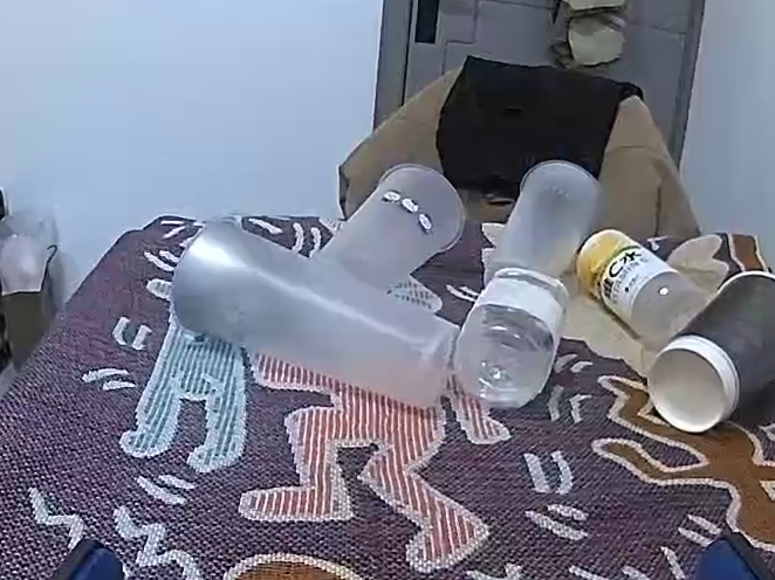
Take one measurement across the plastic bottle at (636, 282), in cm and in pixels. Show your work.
Physical span ≈ 6.2 cm
Edge pixels: (609, 312), (660, 257)
Span in the image = sqrt((660 - 609)^2 + (312 - 257)^2) = 75 px
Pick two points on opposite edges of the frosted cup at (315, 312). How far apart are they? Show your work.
Physical span ≈ 6.4 cm
Edge pixels: (298, 364), (330, 271)
Span in the image = sqrt((330 - 298)^2 + (364 - 271)^2) = 98 px
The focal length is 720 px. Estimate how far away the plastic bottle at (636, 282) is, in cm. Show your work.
Distance from the camera = focal length * physical span / span in the image = 720 * 6.2 / 75 = 59.5 cm
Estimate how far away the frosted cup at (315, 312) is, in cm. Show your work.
Distance from the camera = focal length * physical span / span in the image = 720 * 6.4 / 98 = 47.0 cm
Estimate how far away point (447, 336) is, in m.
0.439
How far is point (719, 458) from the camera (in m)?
0.426
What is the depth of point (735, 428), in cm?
46.0
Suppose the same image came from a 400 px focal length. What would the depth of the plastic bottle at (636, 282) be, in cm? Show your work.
Distance from the camera = focal length * physical span / span in the image = 400 * 6.2 / 75 = 33.1 cm
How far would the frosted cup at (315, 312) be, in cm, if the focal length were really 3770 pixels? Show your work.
Distance from the camera = focal length * physical span / span in the image = 3770 * 6.4 / 98 = 246.2 cm
